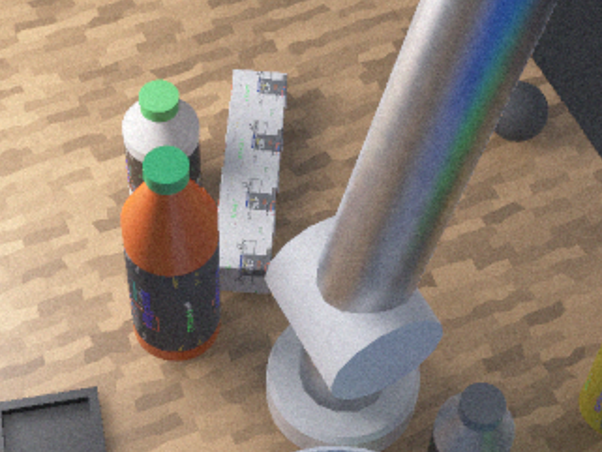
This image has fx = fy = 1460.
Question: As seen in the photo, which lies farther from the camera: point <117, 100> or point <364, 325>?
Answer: It would be point <117, 100>.

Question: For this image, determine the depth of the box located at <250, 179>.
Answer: The camera is 114.1 centimeters from the box located at <250, 179>.

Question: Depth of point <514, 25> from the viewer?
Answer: It's roughly 73.0 centimeters from the lens.

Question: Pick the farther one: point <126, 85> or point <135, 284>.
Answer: It would be point <126, 85>.

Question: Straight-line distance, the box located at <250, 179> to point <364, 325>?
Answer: I'd say 25.5 centimeters.

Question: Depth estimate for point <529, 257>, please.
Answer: About 115.4 centimeters from the camera.

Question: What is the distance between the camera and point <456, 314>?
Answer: About 112.4 centimeters from the camera.

